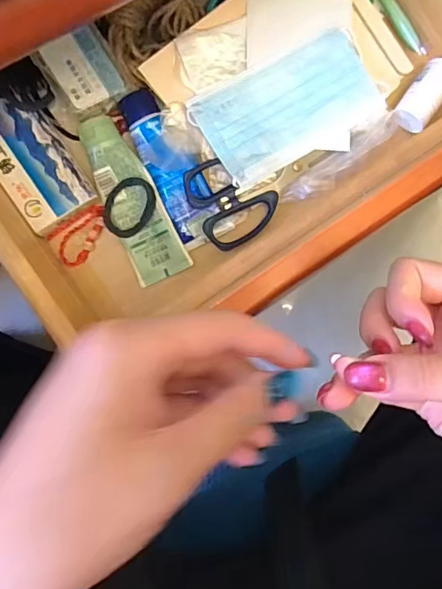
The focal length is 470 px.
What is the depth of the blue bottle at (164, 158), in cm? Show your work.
Endpoints: (130, 92), (202, 236)
Actual size: about 15.0 cm
Size in the image = sqrt((202 - 130)^2 + (236 - 92)^2) = 161 px
Depth = focal length * actual size / size in the image = 470 * 15.0 / 161 = 43.8 cm
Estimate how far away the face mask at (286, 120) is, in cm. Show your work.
Endpoints: (213, 152), (371, 75)
Actual size: about 16.6 cm
Size in the image = sqrt((371 - 213)^2 + (152 - 75)^2) = 176 px
Depth = focal length * actual size / size in the image = 470 * 16.6 / 176 = 44.3 cm
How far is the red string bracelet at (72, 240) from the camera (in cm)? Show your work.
Endpoints: (50, 245), (103, 209)
Actual size: about 5.9 cm
Size in the image = sqrt((103 - 50)^2 + (245 - 209)^2) = 64 px
Depth = focal length * actual size / size in the image = 470 * 5.9 / 64 = 43.3 cm
